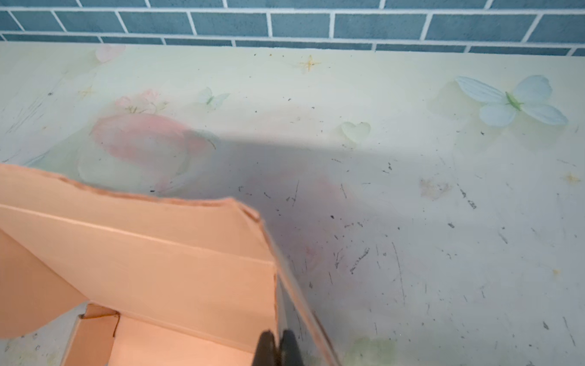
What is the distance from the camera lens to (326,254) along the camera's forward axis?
271 mm

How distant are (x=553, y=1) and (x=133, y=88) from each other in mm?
550

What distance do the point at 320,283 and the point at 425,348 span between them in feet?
0.29

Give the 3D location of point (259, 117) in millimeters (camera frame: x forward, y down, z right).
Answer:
(370, -77, -43)

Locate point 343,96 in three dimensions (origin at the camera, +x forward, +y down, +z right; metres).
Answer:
(0.383, -0.104, 0.065)

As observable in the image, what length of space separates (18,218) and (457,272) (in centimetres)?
30.0

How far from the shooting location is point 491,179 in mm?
309

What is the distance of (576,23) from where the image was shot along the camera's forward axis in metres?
0.38

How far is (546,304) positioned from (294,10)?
1.346 ft

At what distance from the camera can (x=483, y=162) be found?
320mm

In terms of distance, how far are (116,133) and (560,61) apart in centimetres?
58.2

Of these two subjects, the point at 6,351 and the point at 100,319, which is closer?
the point at 100,319

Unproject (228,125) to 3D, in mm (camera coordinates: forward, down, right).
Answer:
(365, -67, -81)

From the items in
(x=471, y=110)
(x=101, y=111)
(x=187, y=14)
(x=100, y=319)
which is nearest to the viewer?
(x=100, y=319)

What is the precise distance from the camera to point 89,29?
1.587 feet

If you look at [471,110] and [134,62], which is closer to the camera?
[471,110]

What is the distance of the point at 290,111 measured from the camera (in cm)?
37.3

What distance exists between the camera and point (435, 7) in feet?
1.27

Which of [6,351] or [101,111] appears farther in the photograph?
[101,111]

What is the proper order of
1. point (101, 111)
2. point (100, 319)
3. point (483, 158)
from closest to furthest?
1. point (100, 319)
2. point (483, 158)
3. point (101, 111)

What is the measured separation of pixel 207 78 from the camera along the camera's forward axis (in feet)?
1.37

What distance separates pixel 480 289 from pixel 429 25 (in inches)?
12.66

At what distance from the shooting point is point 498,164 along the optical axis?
31.8cm
